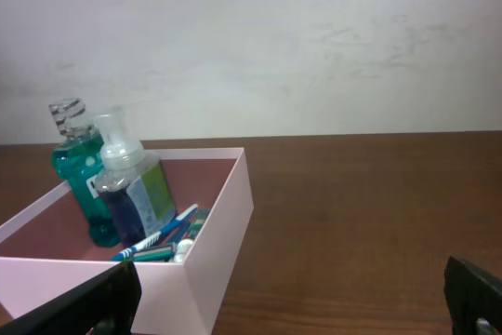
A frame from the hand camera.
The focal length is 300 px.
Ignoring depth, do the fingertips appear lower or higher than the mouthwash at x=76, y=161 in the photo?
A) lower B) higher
A
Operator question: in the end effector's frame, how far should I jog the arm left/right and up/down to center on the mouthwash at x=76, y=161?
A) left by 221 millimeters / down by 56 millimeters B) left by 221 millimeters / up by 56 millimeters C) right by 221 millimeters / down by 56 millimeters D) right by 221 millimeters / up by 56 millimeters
A
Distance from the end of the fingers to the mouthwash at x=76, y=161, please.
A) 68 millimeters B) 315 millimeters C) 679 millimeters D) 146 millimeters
B
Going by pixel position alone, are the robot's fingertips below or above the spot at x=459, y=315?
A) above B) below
A
